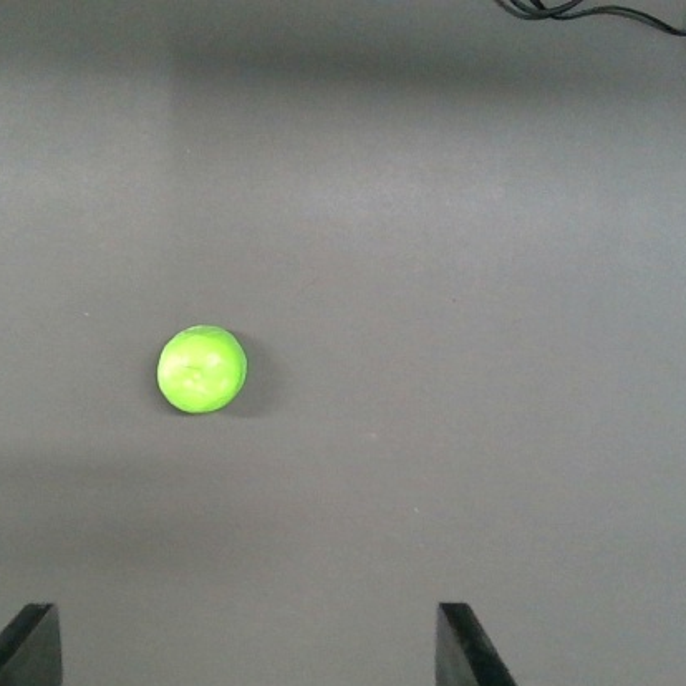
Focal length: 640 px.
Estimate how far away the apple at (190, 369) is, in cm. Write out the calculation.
Real size ≈ 8.0 cm
Edges: (156, 369), (247, 369)
Apparent size = 247 - 156 = 91 px
Distance = focal length × real size / apparent size = 640 × 8.0 / 91 = 56.3 cm
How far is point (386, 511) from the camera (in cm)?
63.0
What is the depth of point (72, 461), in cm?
62.2
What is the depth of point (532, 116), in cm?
56.1
